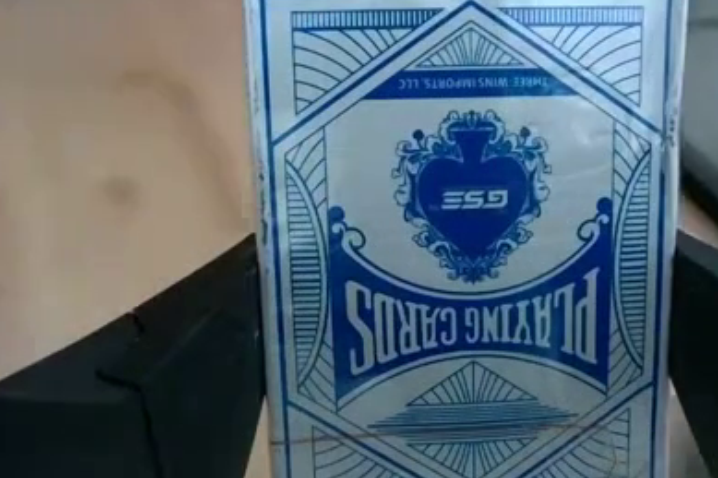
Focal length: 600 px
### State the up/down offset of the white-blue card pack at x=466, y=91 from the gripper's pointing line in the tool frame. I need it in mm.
Up: 35 millimetres.

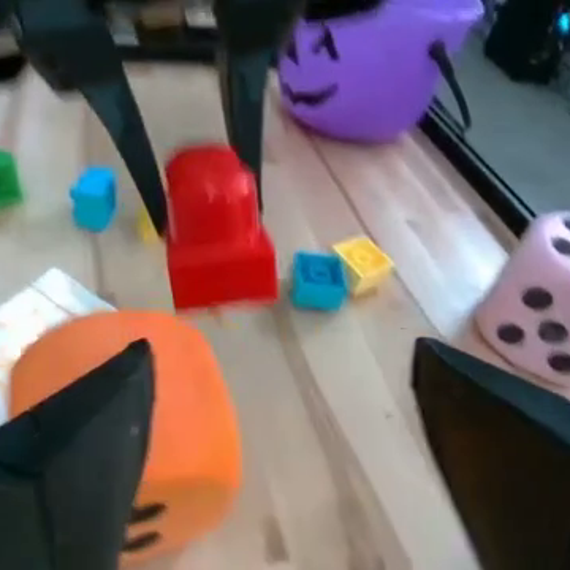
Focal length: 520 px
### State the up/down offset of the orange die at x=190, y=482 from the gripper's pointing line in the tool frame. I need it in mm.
Down: 74 millimetres.

